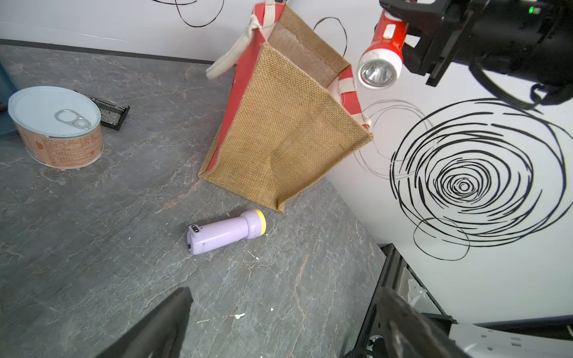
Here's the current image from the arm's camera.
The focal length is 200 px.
Question: Against the brown jute tote bag at (288, 139), is the red flashlight at (383, 49) nearer to or farther from the camera? Reply closer or farther.
Options: closer | farther
Answer: closer

Question: Moving the white lid at (55, 123) toward the red flashlight at (383, 49): is that a move to the left or to the right in this view?
Options: left | right
Answer: right

Question: Imagine someone sliding the red flashlight at (383, 49) over to the brown jute tote bag at (288, 139). Right or left, in the image?
Options: right | left
Answer: left

Question: vertically in the picture, does the red flashlight at (383, 49) go down or up to reach the white lid at (55, 123)?
Options: down | up
Answer: down

Question: From what you can see on screen, is the red flashlight at (383, 49) up or down from the brown jute tote bag at (288, 139)?
Options: down | up
Answer: up

